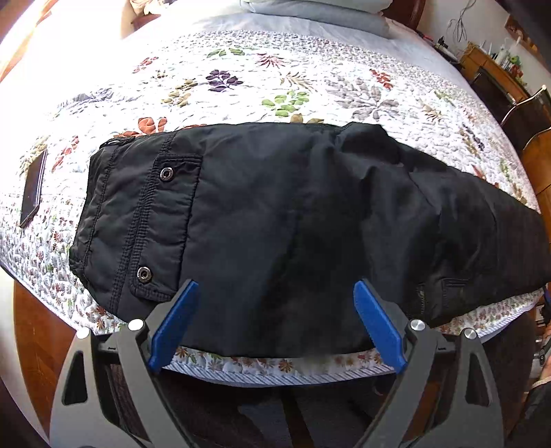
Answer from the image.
[request] Locate the floral quilt and estimate the distance from the camera (millimeters).
[reply] x=310, y=86, 386mm
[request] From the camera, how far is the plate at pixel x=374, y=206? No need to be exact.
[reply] I can't answer that: there isn't a plate in the photo.
[request] How far is the surface at x=311, y=167 from me, looking through this camera? No need to be exact.
[reply] 208mm
[request] Depth check: is the surface at x=185, y=66 in front of the surface at x=441, y=226 from the camera's point of view? (yes/no)
[reply] no
